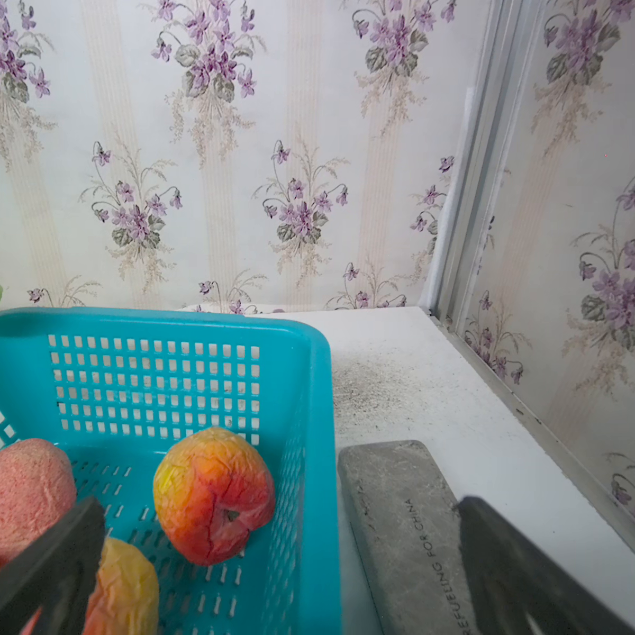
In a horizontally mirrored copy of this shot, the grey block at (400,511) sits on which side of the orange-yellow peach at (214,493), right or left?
Left
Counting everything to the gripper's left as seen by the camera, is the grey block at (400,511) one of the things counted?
No
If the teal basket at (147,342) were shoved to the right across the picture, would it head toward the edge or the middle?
The middle
